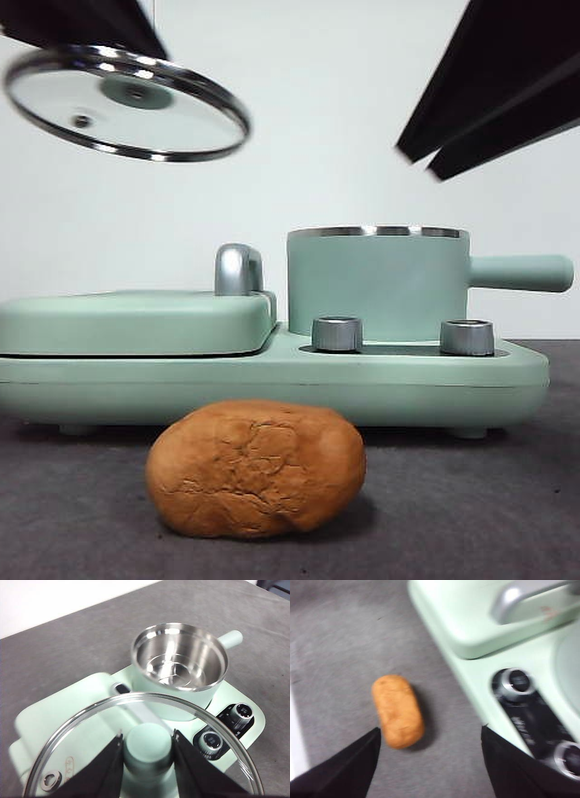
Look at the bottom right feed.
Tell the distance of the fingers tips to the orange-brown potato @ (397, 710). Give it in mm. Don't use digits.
One hundred twenty-three millimetres.
